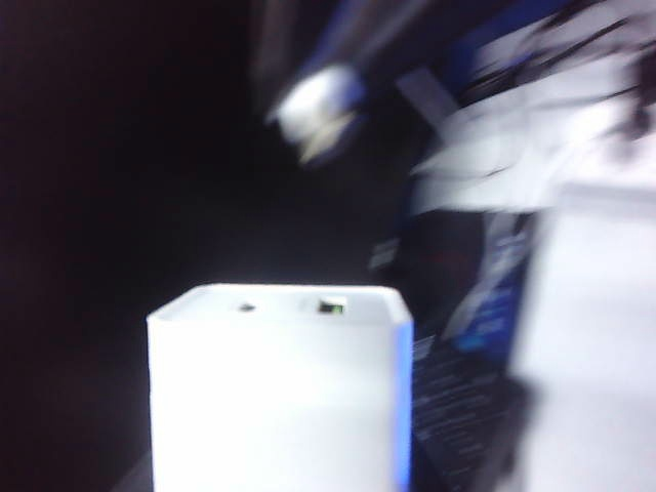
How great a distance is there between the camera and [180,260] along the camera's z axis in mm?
320

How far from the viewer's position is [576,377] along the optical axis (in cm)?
40.7

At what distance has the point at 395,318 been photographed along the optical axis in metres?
0.079

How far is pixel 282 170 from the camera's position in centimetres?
37.1

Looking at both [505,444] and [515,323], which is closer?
[505,444]

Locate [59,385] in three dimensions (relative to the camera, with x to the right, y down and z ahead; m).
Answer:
(-0.164, 0.082, 0.277)

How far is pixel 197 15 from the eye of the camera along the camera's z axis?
0.324 meters

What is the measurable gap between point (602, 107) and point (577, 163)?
0.071 m

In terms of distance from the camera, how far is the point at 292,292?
9.6cm

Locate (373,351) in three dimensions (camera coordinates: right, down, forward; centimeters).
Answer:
(0.6, 1.6, 7.4)

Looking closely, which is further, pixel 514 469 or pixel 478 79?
pixel 478 79

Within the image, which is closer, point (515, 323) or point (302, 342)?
point (302, 342)

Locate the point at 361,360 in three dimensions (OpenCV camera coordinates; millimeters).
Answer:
(4, 18, 74)

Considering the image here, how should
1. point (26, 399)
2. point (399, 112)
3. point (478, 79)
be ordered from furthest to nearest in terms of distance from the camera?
point (478, 79) → point (399, 112) → point (26, 399)

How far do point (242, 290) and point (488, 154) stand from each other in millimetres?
577

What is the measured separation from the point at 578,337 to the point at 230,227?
322 millimetres

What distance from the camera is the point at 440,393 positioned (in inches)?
18.15

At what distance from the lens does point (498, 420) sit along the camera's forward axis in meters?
0.407

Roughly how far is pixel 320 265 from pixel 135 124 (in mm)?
177

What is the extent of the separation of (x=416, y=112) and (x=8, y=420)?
0.414m

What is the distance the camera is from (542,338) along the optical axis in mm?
446

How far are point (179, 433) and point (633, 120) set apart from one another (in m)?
0.526

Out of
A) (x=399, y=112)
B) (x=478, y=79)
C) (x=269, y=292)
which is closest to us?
(x=269, y=292)
